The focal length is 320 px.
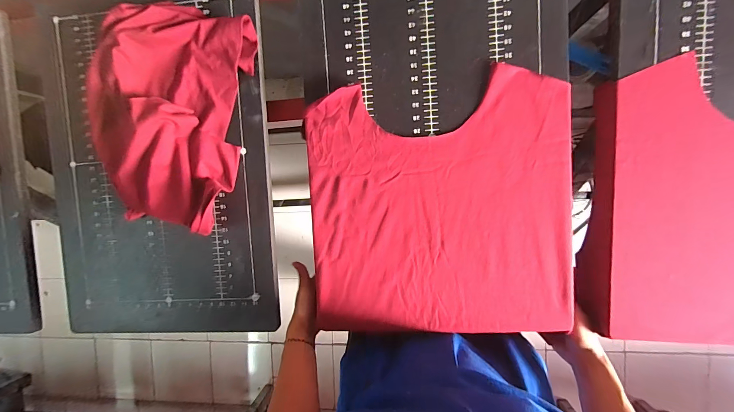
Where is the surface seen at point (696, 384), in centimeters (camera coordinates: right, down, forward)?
(128.3, 69.7, 123.2)

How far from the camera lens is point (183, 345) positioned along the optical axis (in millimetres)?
1668

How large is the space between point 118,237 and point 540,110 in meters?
0.741

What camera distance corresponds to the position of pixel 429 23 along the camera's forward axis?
481 mm

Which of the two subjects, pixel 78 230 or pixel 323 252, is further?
pixel 78 230

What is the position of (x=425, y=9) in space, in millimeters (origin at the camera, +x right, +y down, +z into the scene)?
(88, -298, 479)

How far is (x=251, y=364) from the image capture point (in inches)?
66.99

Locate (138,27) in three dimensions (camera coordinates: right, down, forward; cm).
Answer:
(-35.9, -28.1, 49.6)

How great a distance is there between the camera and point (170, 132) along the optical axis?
51.0cm

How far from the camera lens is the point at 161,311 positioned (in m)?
0.573

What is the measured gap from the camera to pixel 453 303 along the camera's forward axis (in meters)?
0.502

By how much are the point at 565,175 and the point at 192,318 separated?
2.163ft

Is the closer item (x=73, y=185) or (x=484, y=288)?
(x=484, y=288)

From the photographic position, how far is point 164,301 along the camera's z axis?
567 mm

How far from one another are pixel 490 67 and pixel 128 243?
68.0cm

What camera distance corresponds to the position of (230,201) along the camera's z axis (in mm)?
538

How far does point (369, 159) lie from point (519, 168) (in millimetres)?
227

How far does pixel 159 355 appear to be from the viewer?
170.2 cm

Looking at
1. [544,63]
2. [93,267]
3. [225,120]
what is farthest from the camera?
[93,267]

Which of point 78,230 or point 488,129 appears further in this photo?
point 78,230

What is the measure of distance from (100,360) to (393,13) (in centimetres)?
234.4

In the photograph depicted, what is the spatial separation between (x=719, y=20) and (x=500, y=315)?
0.517 metres

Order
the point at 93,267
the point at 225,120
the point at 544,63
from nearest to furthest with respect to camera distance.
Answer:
1. the point at 544,63
2. the point at 225,120
3. the point at 93,267
